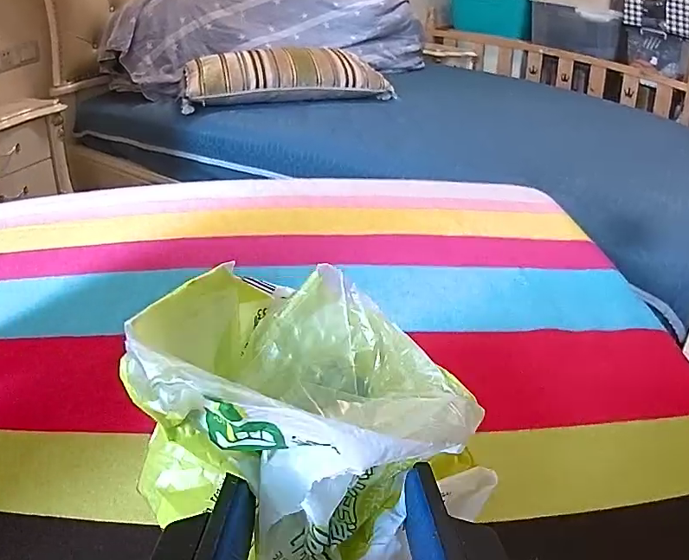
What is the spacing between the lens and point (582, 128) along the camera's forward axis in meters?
1.32

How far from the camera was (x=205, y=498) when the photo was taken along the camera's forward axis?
110 mm

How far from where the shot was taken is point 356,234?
0.35 meters

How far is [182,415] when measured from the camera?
105 millimetres

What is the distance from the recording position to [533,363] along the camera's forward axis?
23.9cm

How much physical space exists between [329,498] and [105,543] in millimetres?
102

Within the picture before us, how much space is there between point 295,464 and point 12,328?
0.23 metres

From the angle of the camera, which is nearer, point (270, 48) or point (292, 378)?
point (292, 378)

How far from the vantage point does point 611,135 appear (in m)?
1.30

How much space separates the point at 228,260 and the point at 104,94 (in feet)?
5.68

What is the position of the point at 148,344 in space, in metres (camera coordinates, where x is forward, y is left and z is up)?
(0.110, 0.043, -0.013)

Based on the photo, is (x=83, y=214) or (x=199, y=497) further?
(x=83, y=214)

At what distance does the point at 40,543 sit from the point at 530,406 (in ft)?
0.66

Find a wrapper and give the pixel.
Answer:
(315,402)

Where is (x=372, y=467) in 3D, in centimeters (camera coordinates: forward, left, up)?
(9.9, -0.6, -3.6)

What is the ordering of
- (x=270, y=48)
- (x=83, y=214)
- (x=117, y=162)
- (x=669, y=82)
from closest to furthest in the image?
(x=83, y=214) < (x=270, y=48) < (x=117, y=162) < (x=669, y=82)

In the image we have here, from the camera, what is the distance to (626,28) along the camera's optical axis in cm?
258.9

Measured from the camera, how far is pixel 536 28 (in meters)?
2.94
